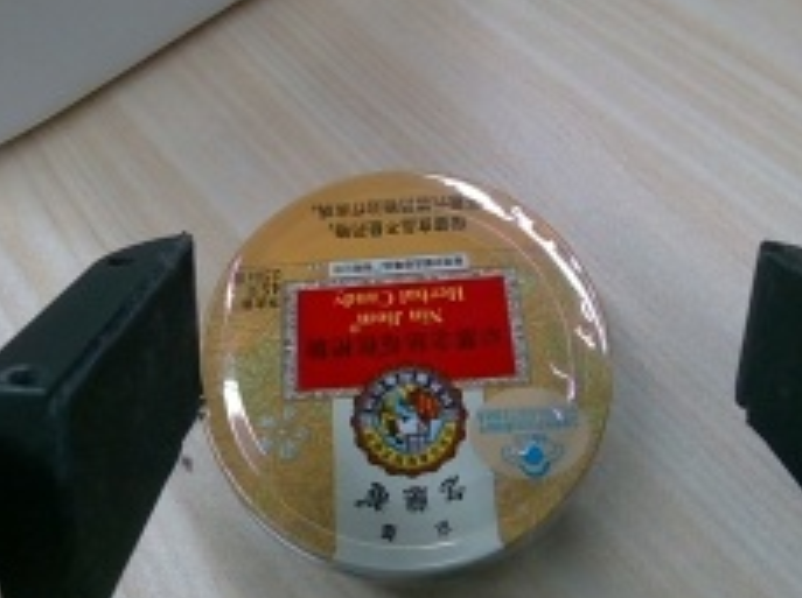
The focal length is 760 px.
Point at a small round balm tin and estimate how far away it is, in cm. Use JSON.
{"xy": [408, 375], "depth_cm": 12.8}
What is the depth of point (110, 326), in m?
0.075
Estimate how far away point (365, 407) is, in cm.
12.6
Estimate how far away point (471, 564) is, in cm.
11.6
